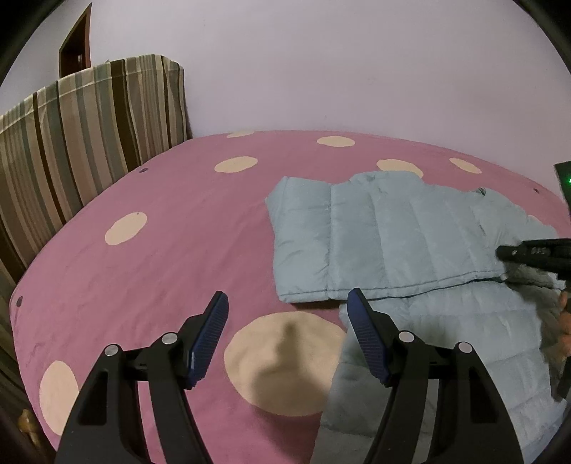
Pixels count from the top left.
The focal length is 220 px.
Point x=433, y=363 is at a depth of 2.3 inches.
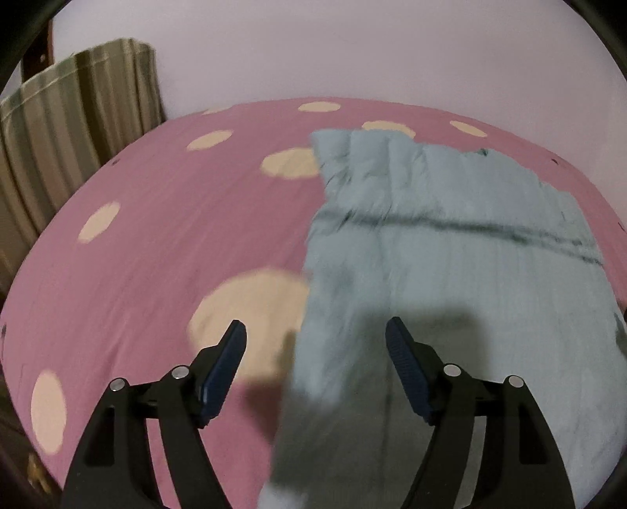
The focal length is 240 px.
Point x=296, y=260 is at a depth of 8.6 inches.
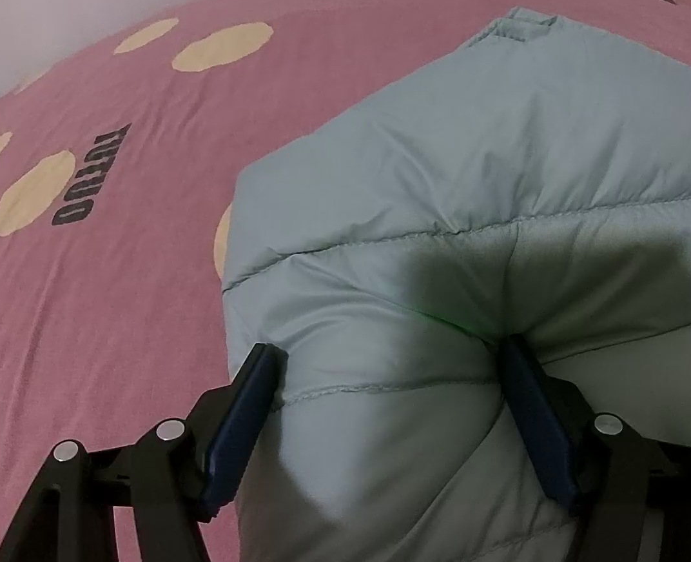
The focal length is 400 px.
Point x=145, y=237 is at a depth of 7.3 inches.
